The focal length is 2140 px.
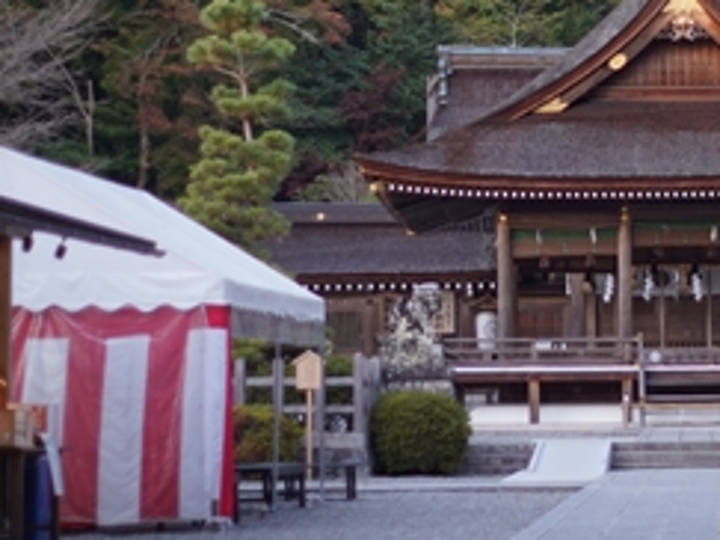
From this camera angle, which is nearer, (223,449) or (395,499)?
(223,449)

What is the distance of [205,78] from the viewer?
4601 cm

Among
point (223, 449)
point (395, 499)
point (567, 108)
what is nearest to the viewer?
point (223, 449)

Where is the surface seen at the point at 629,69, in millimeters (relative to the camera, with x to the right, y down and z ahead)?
(4610, -3420, 36368)

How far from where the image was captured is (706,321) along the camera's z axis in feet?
122

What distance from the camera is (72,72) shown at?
46521 mm

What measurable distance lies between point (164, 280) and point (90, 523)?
6.13 feet

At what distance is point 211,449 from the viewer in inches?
656

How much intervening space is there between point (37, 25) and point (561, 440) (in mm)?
12749

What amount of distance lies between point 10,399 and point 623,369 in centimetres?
1884

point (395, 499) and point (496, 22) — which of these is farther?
point (496, 22)

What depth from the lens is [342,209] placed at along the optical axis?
41.2m

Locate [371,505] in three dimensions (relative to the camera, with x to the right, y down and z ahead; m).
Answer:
(0.12, 2.11, 19.48)

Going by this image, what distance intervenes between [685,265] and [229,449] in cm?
2103

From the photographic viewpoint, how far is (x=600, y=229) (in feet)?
115

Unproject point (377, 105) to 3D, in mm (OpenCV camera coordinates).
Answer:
(400, -3734, 48686)

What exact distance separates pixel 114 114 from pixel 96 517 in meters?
30.8

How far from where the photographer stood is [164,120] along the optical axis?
45300 millimetres

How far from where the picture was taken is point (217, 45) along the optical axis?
32716 mm

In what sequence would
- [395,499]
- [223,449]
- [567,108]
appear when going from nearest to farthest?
[223,449] → [395,499] → [567,108]

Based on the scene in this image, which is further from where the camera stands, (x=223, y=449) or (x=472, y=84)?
(x=472, y=84)

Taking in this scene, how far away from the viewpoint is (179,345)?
637 inches

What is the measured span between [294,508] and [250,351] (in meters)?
8.65
